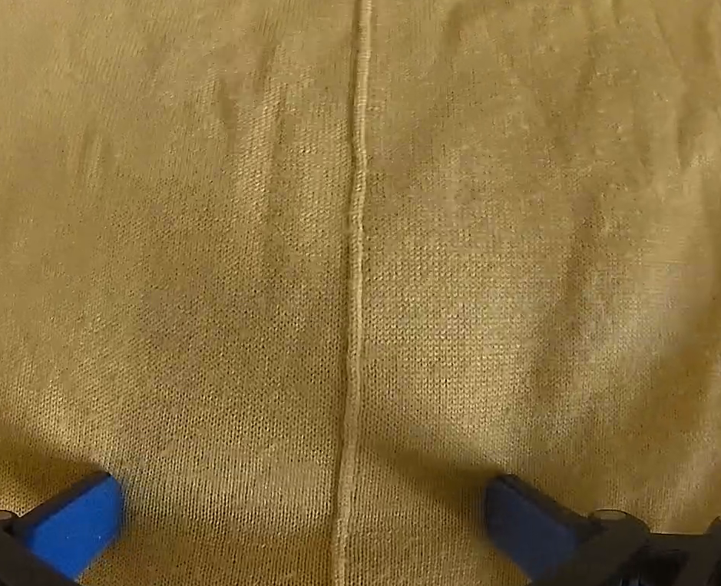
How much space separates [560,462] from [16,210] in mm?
173

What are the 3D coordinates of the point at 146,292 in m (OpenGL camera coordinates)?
(-0.057, 0.001, -0.146)

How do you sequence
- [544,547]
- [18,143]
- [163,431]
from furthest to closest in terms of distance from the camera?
[18,143] → [163,431] → [544,547]

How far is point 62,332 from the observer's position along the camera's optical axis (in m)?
0.14

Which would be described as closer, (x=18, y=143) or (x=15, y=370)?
(x=15, y=370)

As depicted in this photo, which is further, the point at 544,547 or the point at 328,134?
the point at 328,134

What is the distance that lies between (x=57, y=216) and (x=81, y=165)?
0.02 m

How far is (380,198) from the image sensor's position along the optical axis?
158mm

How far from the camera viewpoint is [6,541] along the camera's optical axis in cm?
7.5

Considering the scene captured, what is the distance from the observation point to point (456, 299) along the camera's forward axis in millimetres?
151

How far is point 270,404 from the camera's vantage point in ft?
0.46

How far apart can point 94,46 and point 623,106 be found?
18.0cm

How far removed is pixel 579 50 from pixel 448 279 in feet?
0.34

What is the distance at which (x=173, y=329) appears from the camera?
14.4 cm

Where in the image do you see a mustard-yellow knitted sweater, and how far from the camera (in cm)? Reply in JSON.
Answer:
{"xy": [233, 181], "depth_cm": 15.7}

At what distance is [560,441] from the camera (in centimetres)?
14.3

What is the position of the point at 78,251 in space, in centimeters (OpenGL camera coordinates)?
(-7.9, 1.3, -14.8)

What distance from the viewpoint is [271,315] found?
147 mm
